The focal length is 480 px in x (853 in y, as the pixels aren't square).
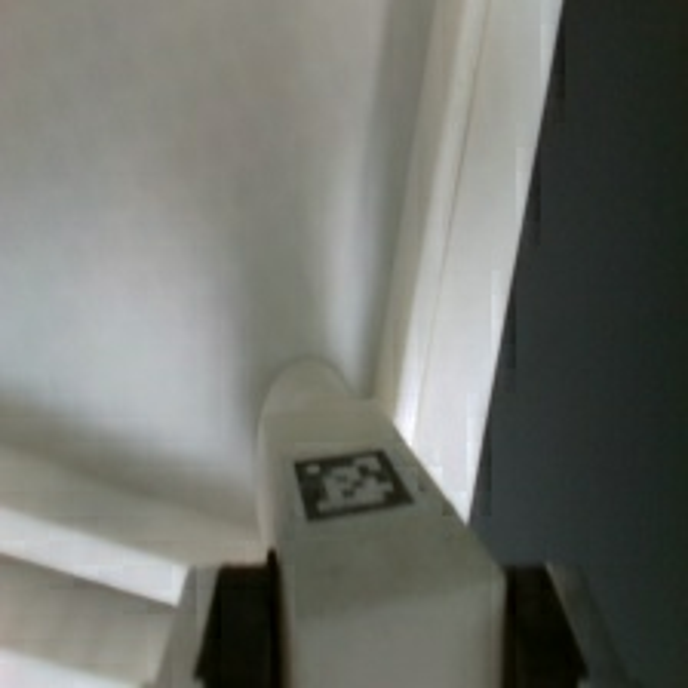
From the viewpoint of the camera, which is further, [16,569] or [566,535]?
[566,535]

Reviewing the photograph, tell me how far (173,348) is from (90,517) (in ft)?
0.11

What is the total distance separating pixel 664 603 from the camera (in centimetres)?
19.5

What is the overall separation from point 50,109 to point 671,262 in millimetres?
209

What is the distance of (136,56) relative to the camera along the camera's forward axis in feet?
0.45

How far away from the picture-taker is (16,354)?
139 millimetres

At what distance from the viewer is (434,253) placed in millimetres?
135

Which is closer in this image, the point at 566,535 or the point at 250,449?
the point at 250,449

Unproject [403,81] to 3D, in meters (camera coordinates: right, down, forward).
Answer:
(0.017, -0.046, 0.154)

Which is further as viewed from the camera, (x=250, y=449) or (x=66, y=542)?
(x=250, y=449)

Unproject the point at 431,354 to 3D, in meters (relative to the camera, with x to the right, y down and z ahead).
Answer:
(0.023, 0.003, 0.138)

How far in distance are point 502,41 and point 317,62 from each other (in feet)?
0.18

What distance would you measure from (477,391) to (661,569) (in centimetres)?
11.0

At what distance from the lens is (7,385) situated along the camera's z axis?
139mm

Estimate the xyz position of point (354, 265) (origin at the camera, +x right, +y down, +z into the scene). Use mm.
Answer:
(2, -13, 156)

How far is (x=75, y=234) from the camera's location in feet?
0.46

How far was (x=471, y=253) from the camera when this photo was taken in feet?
0.45

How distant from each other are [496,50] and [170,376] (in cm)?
10.8

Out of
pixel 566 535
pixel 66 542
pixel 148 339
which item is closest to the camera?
pixel 66 542

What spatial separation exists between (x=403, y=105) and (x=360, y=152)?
0.02m

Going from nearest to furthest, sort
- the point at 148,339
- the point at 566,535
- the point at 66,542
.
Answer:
the point at 66,542
the point at 148,339
the point at 566,535

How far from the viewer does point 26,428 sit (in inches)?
5.53

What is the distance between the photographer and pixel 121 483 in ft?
0.48
